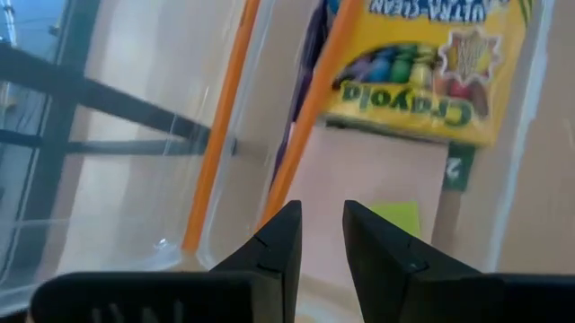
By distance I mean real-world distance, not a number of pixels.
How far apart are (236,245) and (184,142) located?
0.086 m

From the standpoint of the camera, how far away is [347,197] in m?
0.155

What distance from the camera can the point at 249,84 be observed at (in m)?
0.198

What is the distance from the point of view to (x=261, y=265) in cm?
6.2

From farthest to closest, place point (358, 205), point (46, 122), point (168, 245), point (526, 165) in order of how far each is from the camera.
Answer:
point (46, 122), point (168, 245), point (526, 165), point (358, 205)

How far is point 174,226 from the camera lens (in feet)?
0.657

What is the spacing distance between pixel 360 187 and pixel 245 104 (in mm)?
95

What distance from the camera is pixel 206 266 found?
7.25 inches

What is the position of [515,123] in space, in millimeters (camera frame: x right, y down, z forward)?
(104, -19, 132)

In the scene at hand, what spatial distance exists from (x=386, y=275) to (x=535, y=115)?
0.394 feet

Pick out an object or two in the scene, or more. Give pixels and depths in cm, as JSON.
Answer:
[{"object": "dark purple pen", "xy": [314, 45], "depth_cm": 18.2}]

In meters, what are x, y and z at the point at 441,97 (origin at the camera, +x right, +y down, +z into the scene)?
(0.062, -0.027, 0.118)

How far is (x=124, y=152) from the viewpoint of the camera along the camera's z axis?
235 millimetres

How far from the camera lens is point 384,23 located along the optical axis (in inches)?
5.06

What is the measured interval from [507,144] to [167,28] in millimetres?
255

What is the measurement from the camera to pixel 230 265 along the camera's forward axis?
2.41 inches

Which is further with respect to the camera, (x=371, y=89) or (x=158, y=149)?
(x=158, y=149)

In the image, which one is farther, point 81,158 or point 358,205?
point 81,158
